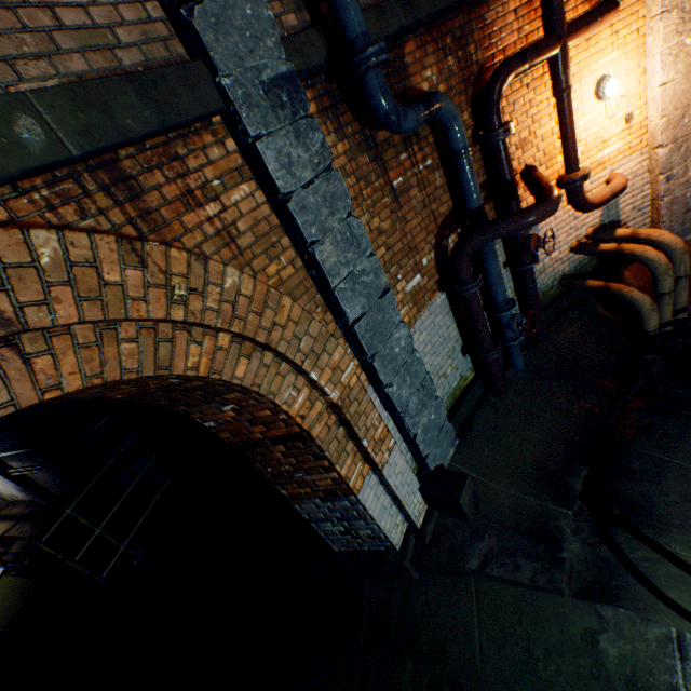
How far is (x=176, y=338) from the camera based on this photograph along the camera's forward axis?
6.55 ft

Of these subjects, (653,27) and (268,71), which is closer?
(268,71)

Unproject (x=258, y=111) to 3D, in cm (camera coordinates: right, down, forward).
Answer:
(-58, -156, 230)

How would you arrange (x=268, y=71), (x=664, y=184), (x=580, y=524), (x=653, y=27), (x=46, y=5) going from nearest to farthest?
1. (x=46, y=5)
2. (x=268, y=71)
3. (x=580, y=524)
4. (x=653, y=27)
5. (x=664, y=184)

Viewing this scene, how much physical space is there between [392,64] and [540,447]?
14.9 ft

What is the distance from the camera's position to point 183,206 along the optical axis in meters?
2.09

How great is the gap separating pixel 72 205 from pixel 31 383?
850 millimetres

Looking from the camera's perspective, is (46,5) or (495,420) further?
(495,420)

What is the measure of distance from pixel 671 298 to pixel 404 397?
3996 millimetres

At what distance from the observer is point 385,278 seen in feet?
10.9

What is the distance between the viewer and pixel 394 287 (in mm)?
3734

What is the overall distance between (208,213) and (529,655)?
14.7 feet

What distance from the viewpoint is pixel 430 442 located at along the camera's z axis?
4000mm

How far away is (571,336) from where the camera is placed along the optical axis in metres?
5.29

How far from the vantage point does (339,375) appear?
9.64ft

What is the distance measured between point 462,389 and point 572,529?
1.95 m

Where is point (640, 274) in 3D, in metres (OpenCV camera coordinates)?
(4.74, -1.14, 5.55)

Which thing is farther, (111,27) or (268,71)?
(268,71)

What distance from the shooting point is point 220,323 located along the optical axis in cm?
210

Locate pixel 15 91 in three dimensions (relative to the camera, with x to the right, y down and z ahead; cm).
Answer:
(-145, -112, 152)

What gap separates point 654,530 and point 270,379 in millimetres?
3908

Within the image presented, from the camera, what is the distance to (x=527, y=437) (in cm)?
445

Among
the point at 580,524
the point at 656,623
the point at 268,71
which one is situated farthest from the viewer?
the point at 580,524
